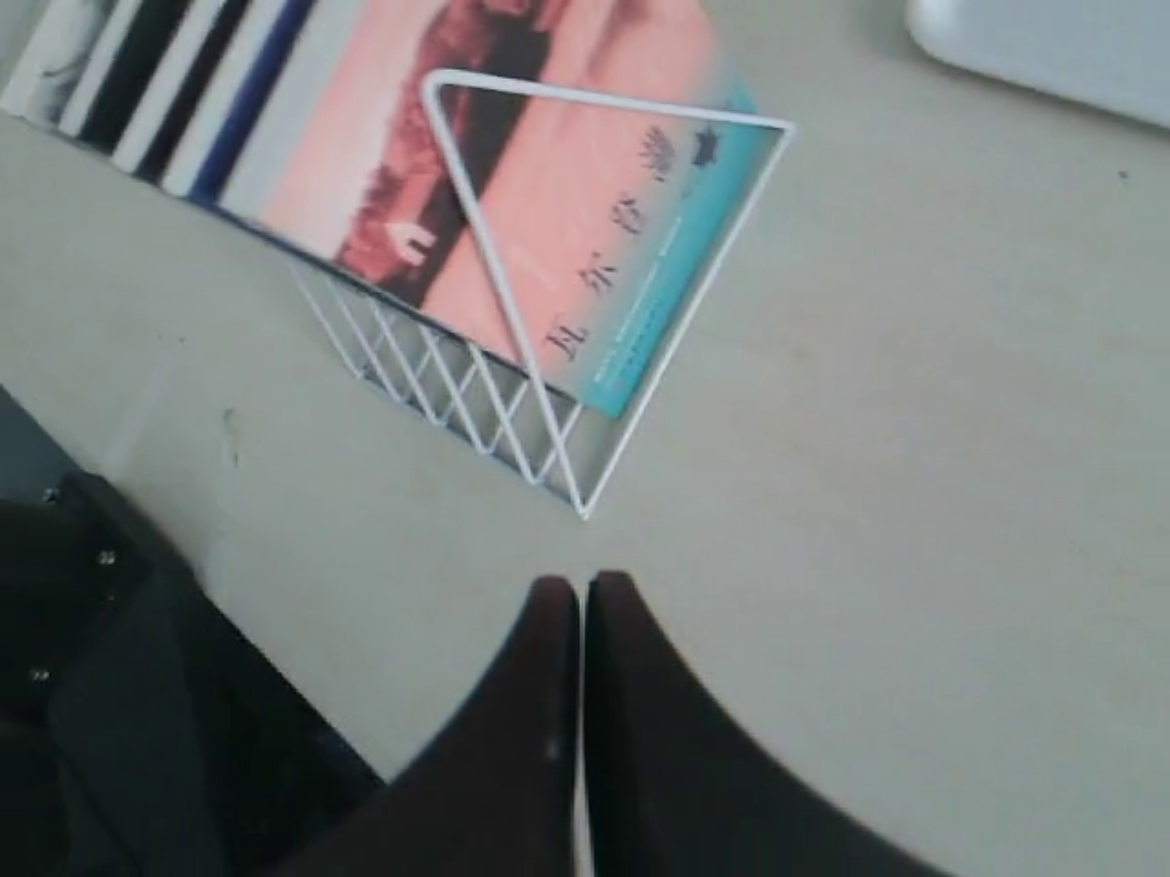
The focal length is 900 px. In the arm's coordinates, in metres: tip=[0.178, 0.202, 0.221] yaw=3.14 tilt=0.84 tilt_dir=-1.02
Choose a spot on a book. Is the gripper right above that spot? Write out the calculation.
Book: at (607, 201)
Going straight down, the gripper lands at: (901, 689)
Offset right in the image ≈ -0.066 m
Offset up in the image ≈ 0.161 m
Image right, in the arm's axes = (cos(yaw), sin(yaw)) = (cos(3.14), sin(3.14)) = (-1.000, 0.002)
Image up, in the arm's axes = (-sin(yaw), cos(yaw)) = (-0.002, -1.000)
Move = offset right × image right + offset up × image up = -0.066 × (-1.000, 0.002) + 0.161 × (-0.002, -1.000) = (0.066, -0.161) m
Goal = tip + move = (0.178, 0.202) + (0.066, -0.161) = (0.244, 0.041) m
Length of the move = √(0.066² + (-0.161)²) = 0.174 m
Lined up (within 0.02 m)? 0.174 ≥ 0.02, so no
